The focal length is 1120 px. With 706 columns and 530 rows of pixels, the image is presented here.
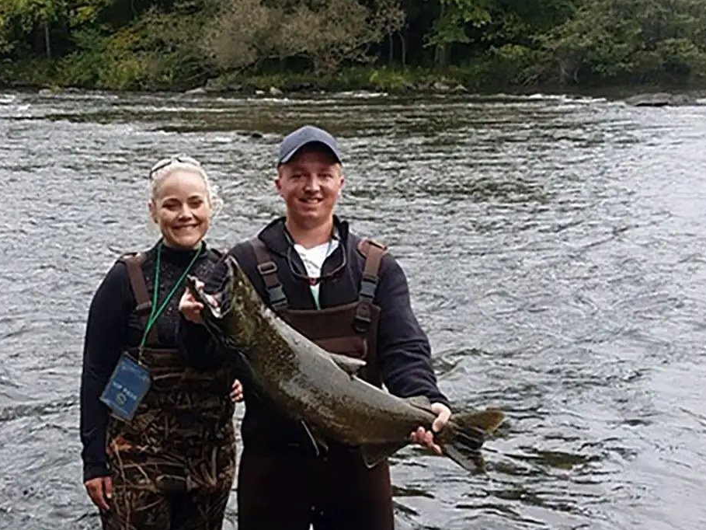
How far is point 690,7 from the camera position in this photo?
50.5 m

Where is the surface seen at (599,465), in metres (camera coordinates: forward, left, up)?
(8.13, -1.75, -1.43)

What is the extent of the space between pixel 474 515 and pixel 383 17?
4738cm

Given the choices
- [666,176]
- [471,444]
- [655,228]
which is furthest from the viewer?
[666,176]

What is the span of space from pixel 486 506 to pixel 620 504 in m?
0.87

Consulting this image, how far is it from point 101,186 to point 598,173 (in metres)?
9.72

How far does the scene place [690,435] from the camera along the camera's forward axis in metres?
8.73

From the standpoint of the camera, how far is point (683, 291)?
1352 centimetres

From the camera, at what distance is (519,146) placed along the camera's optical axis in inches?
1071

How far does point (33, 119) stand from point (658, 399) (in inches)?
1167

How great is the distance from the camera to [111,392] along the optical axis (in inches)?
169

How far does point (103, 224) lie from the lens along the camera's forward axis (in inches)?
687

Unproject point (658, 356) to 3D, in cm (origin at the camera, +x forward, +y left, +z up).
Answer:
(1084, -287, -87)

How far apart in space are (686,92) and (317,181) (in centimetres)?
4344

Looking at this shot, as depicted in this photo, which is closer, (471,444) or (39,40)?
(471,444)

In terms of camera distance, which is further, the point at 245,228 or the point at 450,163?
the point at 450,163

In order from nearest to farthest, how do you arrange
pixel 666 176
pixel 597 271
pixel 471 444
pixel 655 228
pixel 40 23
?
pixel 471 444 → pixel 597 271 → pixel 655 228 → pixel 666 176 → pixel 40 23

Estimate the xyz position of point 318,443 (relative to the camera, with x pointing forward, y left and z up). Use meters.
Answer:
(4.10, 0.13, -0.65)

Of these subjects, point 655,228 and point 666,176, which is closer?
point 655,228

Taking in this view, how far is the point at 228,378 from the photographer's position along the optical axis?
14.5 feet

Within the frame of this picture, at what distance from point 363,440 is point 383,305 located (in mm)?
554

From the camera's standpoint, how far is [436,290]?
43.5 ft

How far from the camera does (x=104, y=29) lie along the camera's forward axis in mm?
60445
